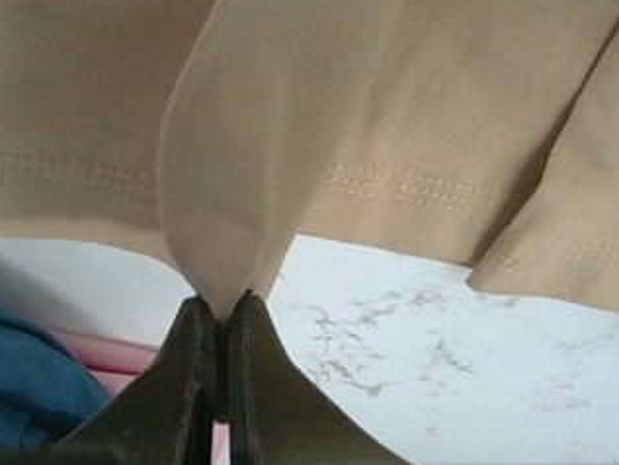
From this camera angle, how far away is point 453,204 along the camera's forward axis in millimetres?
194

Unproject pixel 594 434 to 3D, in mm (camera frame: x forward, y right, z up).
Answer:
(267, 95, -67)

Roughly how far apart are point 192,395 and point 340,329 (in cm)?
13.8

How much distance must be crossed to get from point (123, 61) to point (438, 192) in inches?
3.23

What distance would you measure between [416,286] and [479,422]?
73 mm

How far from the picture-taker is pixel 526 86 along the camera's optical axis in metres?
0.17

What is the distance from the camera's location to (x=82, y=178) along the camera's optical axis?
0.17 metres

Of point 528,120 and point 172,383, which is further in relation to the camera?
point 528,120

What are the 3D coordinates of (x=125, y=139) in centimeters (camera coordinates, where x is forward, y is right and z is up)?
(17.0, -4.2, 2.1)

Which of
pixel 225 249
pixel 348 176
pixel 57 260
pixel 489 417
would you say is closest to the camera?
pixel 225 249

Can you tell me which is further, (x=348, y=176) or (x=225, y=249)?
(x=348, y=176)

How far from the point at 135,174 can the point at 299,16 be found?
57 mm

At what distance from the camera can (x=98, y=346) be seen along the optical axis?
230 mm

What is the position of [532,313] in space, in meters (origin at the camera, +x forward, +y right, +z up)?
(0.224, 0.062, -0.023)

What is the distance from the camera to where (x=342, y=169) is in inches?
7.27

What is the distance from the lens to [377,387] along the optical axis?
24.9 centimetres

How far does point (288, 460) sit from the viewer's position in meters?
0.07

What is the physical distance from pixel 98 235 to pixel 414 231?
0.263ft

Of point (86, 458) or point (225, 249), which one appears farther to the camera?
point (225, 249)

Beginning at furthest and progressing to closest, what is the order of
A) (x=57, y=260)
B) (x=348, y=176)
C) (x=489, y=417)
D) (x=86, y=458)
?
1. (x=489, y=417)
2. (x=57, y=260)
3. (x=348, y=176)
4. (x=86, y=458)

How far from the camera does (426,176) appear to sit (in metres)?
0.19

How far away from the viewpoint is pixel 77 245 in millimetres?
204
